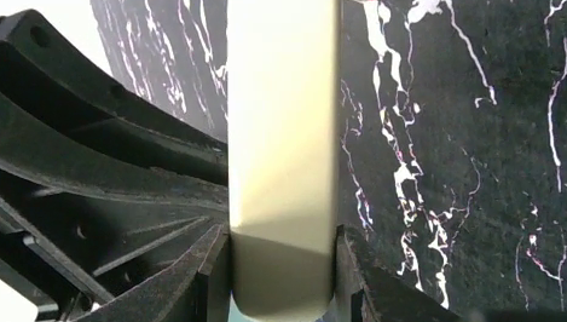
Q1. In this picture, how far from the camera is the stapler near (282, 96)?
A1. About 12.6 centimeters

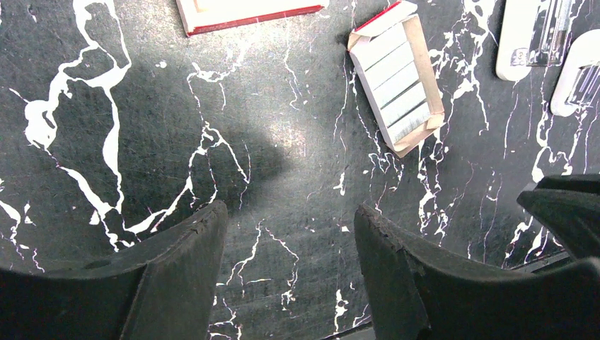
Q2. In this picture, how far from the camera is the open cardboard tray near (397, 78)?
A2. About 18.6 centimeters

